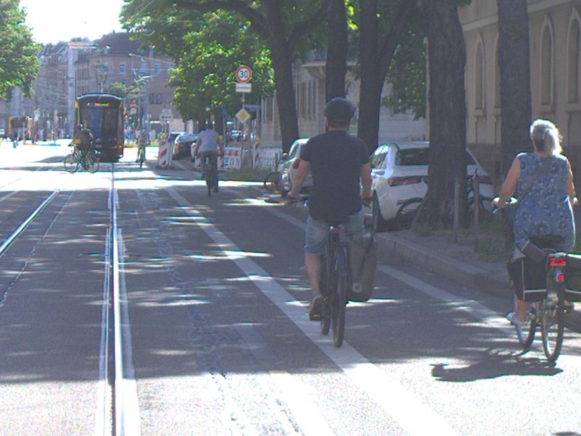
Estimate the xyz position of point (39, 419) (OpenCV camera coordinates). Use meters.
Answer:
(-1.34, 1.07, 12.81)

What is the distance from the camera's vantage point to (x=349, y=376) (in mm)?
15561

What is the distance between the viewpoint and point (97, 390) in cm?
1441

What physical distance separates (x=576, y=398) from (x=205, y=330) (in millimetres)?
4490

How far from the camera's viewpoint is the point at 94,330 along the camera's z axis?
60.5 feet

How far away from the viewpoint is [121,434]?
12.4 metres

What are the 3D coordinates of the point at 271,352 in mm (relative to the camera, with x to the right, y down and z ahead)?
(-135, 943, 17094)

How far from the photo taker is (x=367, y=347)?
1767cm

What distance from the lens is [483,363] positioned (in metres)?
17.0

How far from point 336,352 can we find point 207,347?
37.7 inches

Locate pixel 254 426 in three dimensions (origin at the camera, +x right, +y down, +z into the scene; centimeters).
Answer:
(-19, 109, 1269)

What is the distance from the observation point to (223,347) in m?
17.5

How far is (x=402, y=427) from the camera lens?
1284 centimetres

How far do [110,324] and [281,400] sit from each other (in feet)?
17.8

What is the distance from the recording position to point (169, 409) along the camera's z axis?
526 inches
